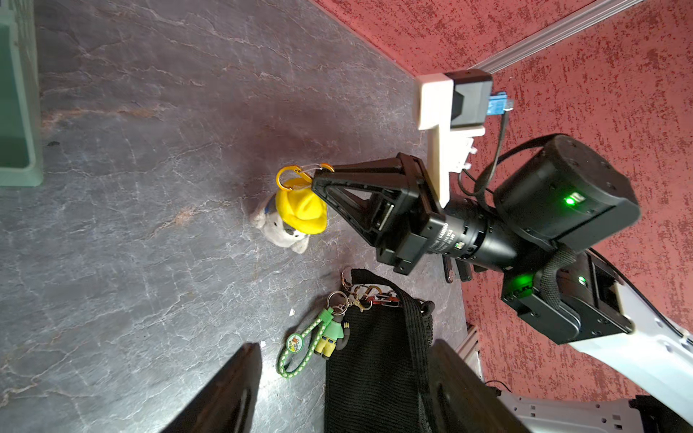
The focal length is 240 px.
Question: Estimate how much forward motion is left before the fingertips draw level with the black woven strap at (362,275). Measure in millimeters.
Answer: 223 millimeters.

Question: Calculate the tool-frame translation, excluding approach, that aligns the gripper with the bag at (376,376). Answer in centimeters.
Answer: Aligning the claw with the bag at (376,376) in the gripper's frame takes 4.2 centimeters right and 22.4 centimeters down.

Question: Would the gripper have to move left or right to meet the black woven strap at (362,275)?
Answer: Easy: right.

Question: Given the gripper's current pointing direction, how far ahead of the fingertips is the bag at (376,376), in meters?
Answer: Around 0.127 meters to go.

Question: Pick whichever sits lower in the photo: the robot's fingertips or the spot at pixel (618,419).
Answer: In the photo, the spot at pixel (618,419) appears lower than the robot's fingertips.

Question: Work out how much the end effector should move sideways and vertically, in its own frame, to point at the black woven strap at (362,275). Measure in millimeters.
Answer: Move the gripper 27 millimeters right and 152 millimeters down.

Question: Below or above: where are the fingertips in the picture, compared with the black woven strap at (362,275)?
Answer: The fingertips appear below the black woven strap at (362,275) in the picture.

